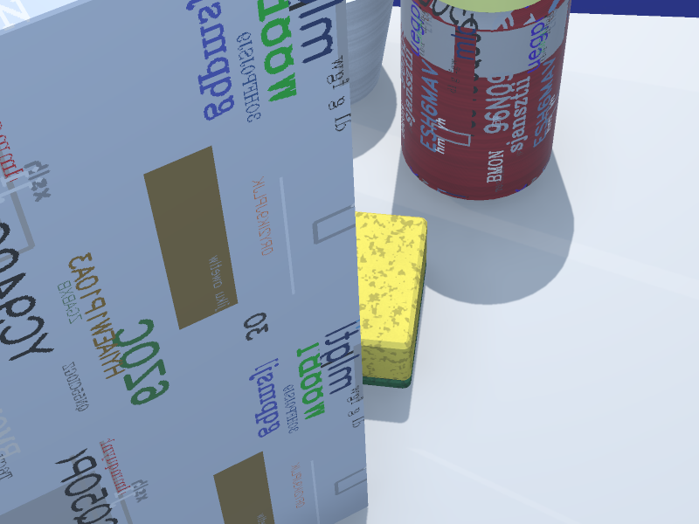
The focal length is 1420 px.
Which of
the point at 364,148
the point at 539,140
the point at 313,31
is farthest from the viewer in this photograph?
the point at 364,148

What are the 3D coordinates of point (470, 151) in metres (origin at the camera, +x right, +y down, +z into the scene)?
(0.056, -0.051, 0.654)

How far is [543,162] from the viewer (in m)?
0.684

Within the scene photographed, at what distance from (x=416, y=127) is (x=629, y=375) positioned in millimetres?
150

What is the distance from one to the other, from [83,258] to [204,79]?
0.064 metres

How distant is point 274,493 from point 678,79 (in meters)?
0.329

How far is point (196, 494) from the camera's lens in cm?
51.3

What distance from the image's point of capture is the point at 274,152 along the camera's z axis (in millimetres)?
393

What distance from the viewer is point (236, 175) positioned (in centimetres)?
39.2

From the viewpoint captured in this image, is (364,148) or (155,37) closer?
(155,37)

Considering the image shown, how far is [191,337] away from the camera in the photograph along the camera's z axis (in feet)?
1.439

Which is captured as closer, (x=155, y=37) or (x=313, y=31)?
(x=155, y=37)

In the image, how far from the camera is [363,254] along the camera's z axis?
0.629 meters

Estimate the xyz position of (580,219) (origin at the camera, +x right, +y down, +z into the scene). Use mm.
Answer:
(111, -20, 681)

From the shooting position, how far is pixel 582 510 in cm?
59.2

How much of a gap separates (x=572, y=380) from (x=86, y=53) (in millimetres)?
353

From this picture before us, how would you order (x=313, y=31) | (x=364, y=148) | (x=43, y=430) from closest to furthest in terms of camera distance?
(x=313, y=31)
(x=43, y=430)
(x=364, y=148)

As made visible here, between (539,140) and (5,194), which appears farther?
(539,140)

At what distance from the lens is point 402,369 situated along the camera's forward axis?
61.5 cm

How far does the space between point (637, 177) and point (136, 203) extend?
37.3 centimetres

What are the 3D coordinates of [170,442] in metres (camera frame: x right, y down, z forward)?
(-0.060, 0.061, 0.478)

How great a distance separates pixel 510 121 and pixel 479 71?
1.50 inches

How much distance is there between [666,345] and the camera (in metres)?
0.638
